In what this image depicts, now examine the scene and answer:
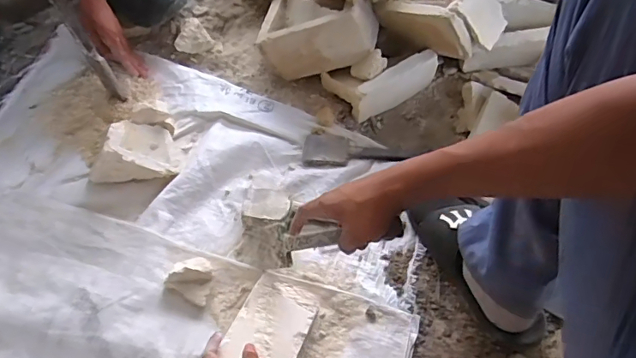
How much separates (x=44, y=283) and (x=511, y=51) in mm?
861

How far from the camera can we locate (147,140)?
0.845m

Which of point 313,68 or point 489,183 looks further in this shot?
point 313,68

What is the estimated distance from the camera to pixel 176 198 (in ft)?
2.615

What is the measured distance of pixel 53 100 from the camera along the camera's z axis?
910mm

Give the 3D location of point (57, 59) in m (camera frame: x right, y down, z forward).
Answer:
(-0.513, -0.236, 0.946)

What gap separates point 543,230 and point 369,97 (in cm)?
37.7

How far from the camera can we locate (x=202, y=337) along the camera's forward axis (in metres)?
0.711

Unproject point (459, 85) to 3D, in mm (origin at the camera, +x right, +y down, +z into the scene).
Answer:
(273, -181, 923)

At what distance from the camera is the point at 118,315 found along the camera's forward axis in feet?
2.315

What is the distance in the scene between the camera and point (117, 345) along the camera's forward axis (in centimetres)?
68.9

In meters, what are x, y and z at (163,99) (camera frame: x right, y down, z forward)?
(-0.294, -0.151, 0.911)

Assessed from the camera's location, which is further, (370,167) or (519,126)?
(370,167)

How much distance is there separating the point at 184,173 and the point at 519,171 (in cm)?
56.9

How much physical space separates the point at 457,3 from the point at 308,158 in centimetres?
35.2

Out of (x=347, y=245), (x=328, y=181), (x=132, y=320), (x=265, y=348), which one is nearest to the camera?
(x=347, y=245)

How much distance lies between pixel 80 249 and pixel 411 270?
0.526m

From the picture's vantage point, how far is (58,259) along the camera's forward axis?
763 millimetres

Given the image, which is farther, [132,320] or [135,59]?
[135,59]

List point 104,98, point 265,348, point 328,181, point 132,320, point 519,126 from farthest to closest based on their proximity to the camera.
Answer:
point 104,98, point 328,181, point 132,320, point 265,348, point 519,126

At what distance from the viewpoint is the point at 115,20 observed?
907mm

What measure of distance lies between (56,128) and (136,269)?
1.112 feet

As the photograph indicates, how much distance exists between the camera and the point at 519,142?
1.298ft
